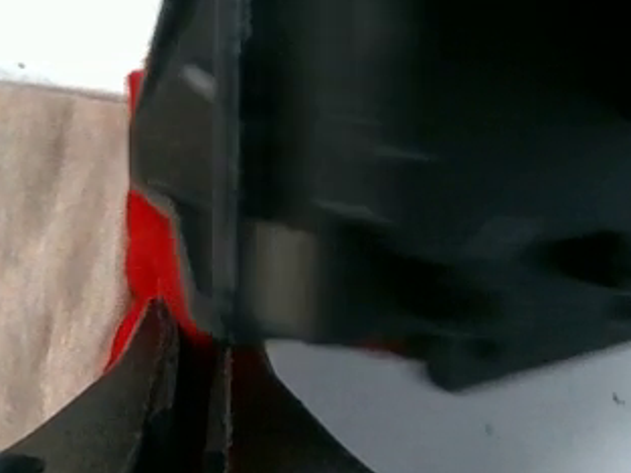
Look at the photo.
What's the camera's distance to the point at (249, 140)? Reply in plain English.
Depth: 69 mm.
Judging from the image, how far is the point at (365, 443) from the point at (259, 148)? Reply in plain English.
Estimated: 119 mm.
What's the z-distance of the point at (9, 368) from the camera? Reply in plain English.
164 mm from the camera.
